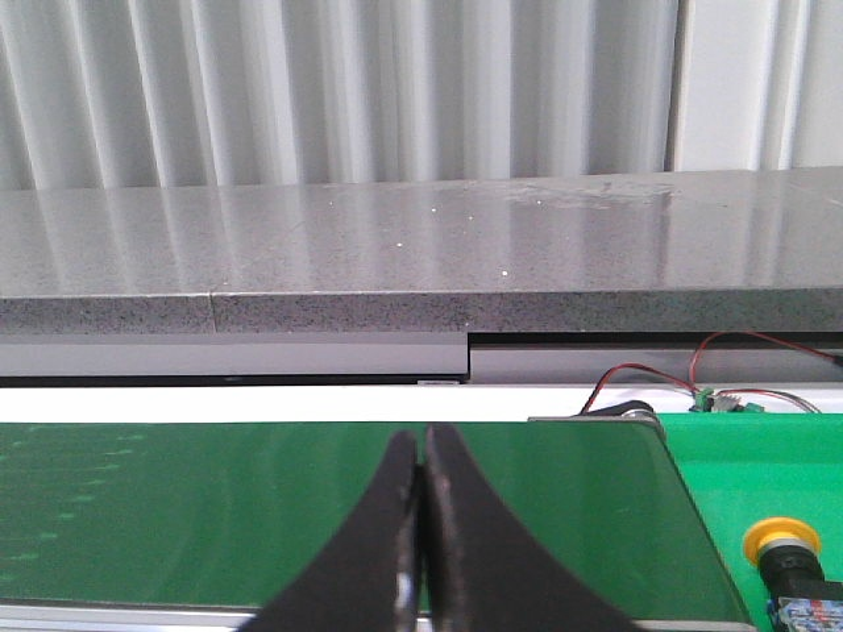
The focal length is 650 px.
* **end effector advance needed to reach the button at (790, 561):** 0.17 meters
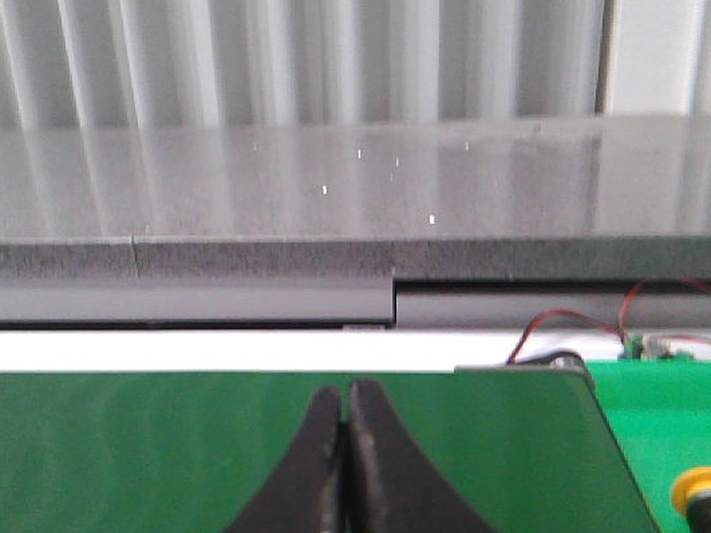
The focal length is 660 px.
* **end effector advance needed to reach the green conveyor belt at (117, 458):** 0.18 meters
